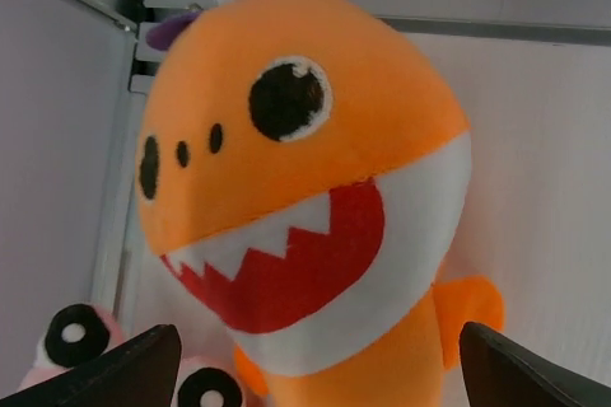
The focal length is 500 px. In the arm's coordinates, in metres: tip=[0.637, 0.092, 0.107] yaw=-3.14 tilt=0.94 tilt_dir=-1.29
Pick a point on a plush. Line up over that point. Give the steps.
Plush: at (303, 160)
Going straight down, the gripper lands at: (317, 337)
Offset right in the image ≈ 0.005 m, after correcting for the viewing angle (in raw pixels, the point is left of the landing spot)
Offset up in the image ≈ 0.047 m
Image right, in the arm's axes = (cos(yaw), sin(yaw)) = (cos(-3.14), sin(-3.14)) = (-1.000, -0.002)
Image up, in the arm's axes = (-sin(yaw), cos(yaw)) = (0.002, -1.000)
Move = offset right × image right + offset up × image up = 0.005 × (-1.000, -0.002) + 0.047 × (0.002, -1.000) = (-0.005, -0.047) m
Target = tip + move = (0.637, 0.092) + (-0.005, -0.047) = (0.632, 0.045) m
Distance to move = √((-0.005)² + (-0.047)²) = 0.047 m
Lined up to begin with (within 0.02 m)? 0.047 ≥ 0.02, so no
